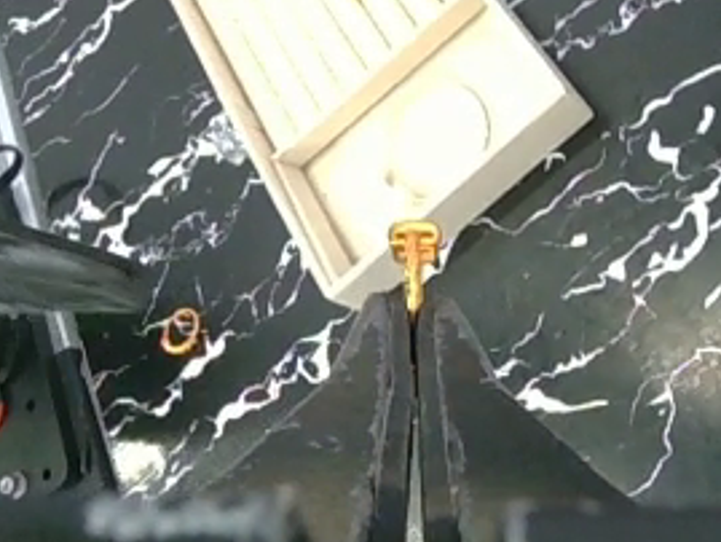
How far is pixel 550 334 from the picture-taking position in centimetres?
41.4

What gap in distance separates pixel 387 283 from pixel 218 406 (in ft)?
0.354

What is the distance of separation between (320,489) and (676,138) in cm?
34.9

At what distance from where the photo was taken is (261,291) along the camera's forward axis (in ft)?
1.657

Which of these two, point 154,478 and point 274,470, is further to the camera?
point 154,478

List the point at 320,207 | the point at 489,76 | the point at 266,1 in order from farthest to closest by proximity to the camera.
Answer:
the point at 266,1 → the point at 320,207 → the point at 489,76

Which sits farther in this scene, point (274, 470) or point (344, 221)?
point (344, 221)

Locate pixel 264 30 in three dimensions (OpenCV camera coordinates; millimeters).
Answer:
(-48, -121, 526)

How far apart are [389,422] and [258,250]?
0.418 meters

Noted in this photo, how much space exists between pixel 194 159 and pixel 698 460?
302 mm

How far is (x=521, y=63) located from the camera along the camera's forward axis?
0.444 metres

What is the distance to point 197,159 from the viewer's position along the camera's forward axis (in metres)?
0.551

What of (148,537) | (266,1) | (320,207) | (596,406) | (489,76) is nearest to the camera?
(148,537)

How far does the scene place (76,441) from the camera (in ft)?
1.793

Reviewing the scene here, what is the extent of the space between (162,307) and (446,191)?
0.601 feet

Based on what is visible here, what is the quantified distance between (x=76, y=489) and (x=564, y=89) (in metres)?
0.314

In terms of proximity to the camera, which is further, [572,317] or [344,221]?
[344,221]

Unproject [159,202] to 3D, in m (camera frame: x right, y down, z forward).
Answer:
(-0.105, -0.037, 0.559)

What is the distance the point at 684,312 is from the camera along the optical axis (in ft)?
1.260

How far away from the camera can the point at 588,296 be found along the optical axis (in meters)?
0.408

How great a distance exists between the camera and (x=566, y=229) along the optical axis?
42.0 centimetres

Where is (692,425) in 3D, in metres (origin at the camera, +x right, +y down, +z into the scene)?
(0.119, 0.055, 0.373)

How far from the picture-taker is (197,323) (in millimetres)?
524
